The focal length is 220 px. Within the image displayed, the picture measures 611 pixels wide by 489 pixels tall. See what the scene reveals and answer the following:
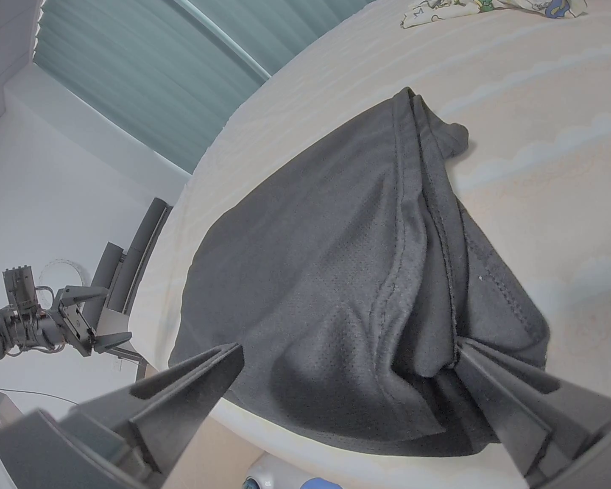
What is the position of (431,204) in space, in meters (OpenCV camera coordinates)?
(0.061, -0.020, 0.096)

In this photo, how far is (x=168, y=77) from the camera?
54.86 inches

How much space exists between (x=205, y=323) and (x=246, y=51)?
70.60 inches

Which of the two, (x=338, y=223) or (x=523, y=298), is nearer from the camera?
(x=523, y=298)

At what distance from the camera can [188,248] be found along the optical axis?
44.4cm

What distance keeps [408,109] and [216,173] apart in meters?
0.59

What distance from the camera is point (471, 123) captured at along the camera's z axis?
0.11m

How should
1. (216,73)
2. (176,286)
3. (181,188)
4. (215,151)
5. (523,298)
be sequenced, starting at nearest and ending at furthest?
(523,298) → (176,286) → (215,151) → (216,73) → (181,188)

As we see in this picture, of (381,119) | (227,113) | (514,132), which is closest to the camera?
(514,132)

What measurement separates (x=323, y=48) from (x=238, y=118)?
1.748 feet

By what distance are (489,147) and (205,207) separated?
53.6cm

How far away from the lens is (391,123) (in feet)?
0.43

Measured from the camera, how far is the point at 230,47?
120.0cm

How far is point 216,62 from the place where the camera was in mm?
1303

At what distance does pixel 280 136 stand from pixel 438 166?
31.5 cm

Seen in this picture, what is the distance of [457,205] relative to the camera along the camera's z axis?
0.325ft

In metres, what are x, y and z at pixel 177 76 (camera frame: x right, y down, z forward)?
(-1.081, -1.328, 1.387)

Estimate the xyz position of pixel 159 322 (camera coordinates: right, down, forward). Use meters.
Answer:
(-0.302, 0.159, 0.402)

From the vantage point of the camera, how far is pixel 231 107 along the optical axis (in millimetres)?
1648

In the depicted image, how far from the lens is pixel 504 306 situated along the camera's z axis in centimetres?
6.6

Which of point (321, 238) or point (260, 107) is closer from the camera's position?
point (321, 238)

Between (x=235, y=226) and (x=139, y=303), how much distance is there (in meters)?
0.75
